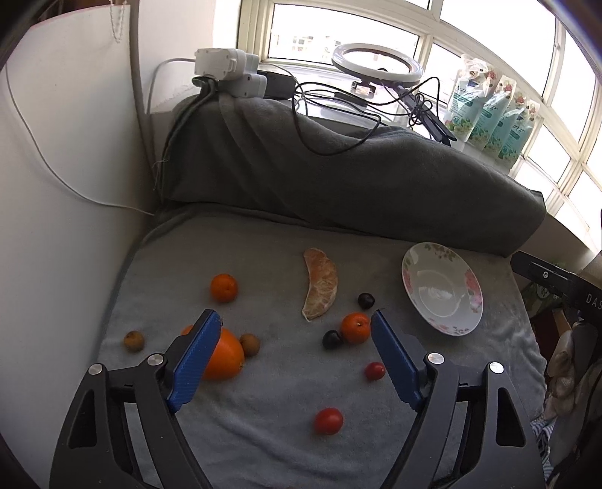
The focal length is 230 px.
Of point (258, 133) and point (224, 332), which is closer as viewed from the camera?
point (224, 332)

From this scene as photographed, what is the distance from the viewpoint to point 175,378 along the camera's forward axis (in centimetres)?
6.2

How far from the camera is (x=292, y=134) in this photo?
0.263 metres

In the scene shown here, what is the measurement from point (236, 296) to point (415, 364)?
0.273 m

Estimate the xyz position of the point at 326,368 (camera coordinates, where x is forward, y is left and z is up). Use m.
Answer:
(0.258, -0.037, -0.147)

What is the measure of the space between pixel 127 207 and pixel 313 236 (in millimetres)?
333

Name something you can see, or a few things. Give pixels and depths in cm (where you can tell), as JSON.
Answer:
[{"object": "mandarin", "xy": [355, 328], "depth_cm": 25.8}, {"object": "white panel", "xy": [56, 189]}, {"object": "peeled citrus segment", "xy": [321, 286], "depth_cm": 30.4}]

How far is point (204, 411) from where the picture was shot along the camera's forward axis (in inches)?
7.94

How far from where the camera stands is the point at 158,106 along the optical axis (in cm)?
28.3

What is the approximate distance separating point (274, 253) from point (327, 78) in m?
0.621

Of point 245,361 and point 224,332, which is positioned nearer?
point 224,332

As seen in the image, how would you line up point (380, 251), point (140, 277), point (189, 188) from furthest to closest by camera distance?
point (380, 251) → point (189, 188) → point (140, 277)

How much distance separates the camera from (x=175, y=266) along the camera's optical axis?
32.3cm

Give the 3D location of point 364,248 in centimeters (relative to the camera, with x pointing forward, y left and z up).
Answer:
(39.1, -11.9, 0.2)

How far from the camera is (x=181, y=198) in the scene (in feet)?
1.214

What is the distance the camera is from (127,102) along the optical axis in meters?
0.228

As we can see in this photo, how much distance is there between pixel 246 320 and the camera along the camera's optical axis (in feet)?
0.944

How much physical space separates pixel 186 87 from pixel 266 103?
23.7 cm
